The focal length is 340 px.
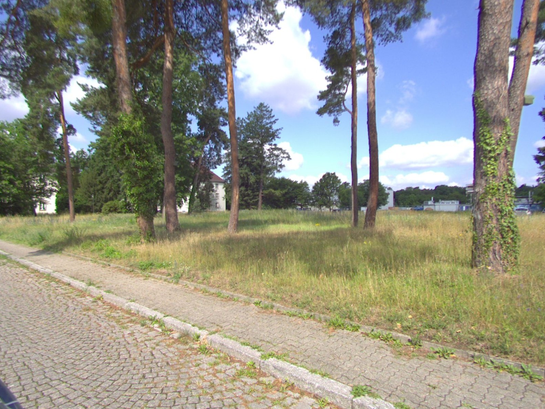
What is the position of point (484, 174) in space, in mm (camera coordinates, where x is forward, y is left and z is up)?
(5604, -3344, 462)

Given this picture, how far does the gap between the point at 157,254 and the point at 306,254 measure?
4.01 meters

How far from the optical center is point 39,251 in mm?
12707

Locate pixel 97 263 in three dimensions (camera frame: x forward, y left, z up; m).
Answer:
(9.46, 4.98, -1.63)

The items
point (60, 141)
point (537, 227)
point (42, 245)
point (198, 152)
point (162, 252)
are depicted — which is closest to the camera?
point (162, 252)

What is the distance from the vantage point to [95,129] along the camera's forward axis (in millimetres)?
18677

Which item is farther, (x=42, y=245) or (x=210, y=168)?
(x=210, y=168)

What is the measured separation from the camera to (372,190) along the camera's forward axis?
17.4 m

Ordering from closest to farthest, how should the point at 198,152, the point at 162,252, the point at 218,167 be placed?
the point at 162,252 < the point at 198,152 < the point at 218,167

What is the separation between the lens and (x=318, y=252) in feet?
30.0

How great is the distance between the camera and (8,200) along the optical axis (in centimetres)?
4759

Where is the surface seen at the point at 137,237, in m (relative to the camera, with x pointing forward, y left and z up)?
(14.65, 5.90, -1.42)

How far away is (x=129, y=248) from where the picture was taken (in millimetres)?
10079

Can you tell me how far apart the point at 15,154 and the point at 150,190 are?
195 ft

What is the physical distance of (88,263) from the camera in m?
9.63

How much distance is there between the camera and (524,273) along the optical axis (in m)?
5.28

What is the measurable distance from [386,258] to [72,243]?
483 inches

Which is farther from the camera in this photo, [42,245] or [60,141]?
[60,141]

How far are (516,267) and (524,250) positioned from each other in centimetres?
30

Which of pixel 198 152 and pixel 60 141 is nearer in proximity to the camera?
pixel 60 141

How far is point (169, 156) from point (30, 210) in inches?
2062

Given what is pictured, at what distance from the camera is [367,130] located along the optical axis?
17217mm

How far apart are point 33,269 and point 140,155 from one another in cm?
460
